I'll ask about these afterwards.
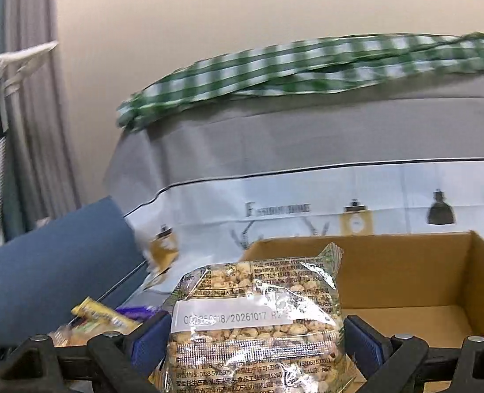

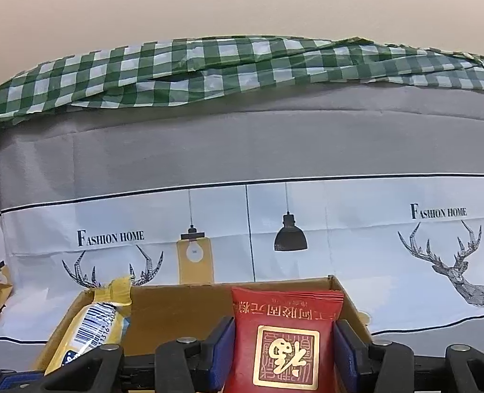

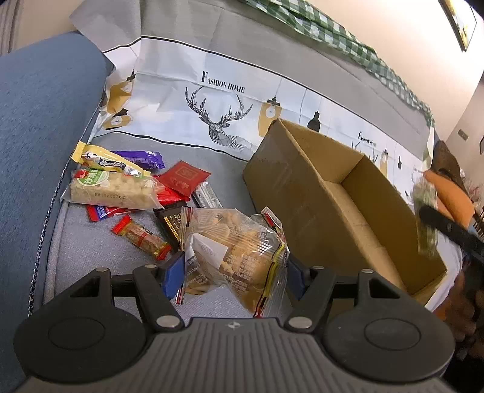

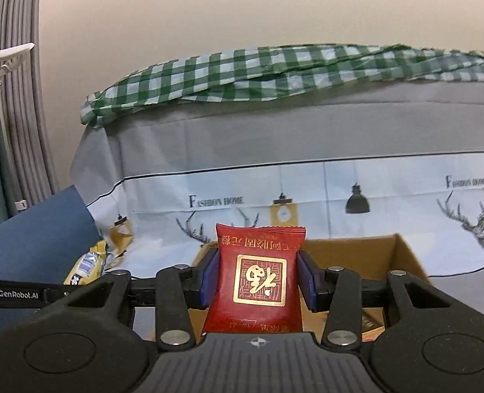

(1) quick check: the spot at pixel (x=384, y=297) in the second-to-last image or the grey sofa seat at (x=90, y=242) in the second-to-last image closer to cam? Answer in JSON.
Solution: {"result": "spot at pixel (x=384, y=297) in the second-to-last image"}
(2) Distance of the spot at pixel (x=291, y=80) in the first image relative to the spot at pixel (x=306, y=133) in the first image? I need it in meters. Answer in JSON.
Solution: {"result_m": 0.112}
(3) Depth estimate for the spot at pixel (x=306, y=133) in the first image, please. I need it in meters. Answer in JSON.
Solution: {"result_m": 0.643}
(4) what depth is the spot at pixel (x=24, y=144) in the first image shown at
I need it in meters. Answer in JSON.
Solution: {"result_m": 0.795}
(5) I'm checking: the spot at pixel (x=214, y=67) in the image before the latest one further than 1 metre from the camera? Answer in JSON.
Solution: {"result": false}
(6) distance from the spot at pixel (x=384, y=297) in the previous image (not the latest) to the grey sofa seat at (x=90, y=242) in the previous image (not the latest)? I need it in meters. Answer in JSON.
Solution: {"result_m": 0.269}
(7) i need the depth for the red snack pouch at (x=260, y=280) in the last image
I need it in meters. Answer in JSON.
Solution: {"result_m": 0.118}
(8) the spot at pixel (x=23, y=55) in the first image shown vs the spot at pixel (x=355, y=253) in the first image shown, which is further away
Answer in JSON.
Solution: {"result": "spot at pixel (x=23, y=55) in the first image shown"}
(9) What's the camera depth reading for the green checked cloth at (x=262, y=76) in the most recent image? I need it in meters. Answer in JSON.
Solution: {"result_m": 0.602}
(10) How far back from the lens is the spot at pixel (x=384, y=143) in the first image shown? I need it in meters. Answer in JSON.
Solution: {"result_m": 0.592}
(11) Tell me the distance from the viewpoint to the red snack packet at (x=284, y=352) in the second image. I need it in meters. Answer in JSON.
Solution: {"result_m": 0.112}
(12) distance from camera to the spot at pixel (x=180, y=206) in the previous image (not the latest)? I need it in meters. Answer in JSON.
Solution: {"result_m": 0.302}
